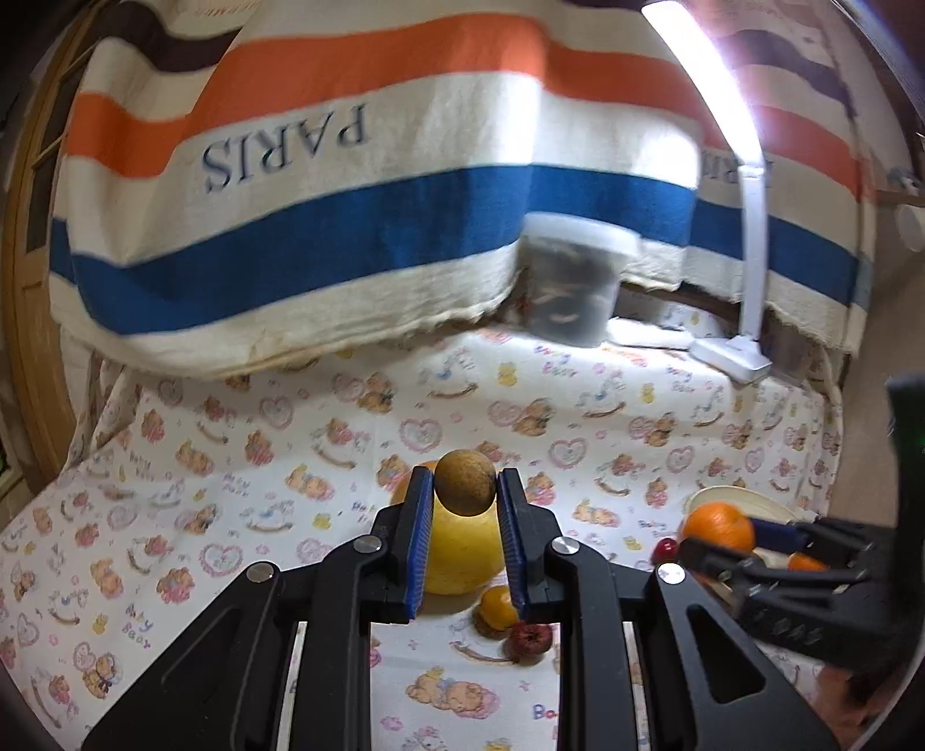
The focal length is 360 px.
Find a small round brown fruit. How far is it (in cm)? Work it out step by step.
Pixel: (463, 475)
Endpoints: (464, 449), (464, 516)
Span in the image = 516 - 449 = 67 px
Actual span ~ 2.4 cm
Depth = focal length * actual span / span in the image = 360 * 2.4 / 67 = 12.9 cm
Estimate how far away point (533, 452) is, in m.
0.307
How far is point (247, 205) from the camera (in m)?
0.189
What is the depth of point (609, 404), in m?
0.289
